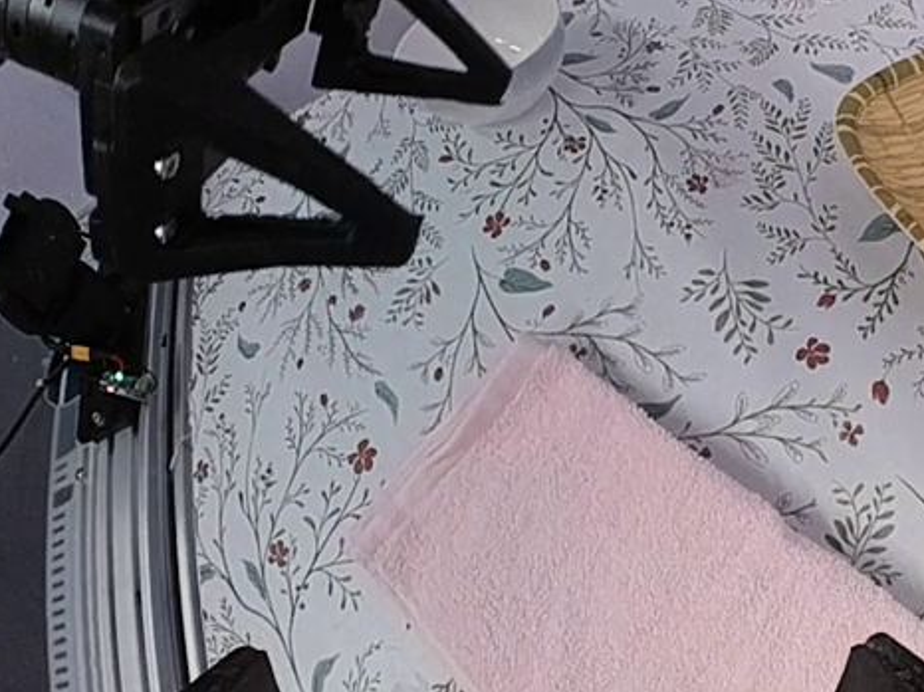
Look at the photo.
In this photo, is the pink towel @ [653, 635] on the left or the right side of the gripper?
right
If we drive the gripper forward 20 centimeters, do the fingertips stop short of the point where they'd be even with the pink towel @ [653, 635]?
No
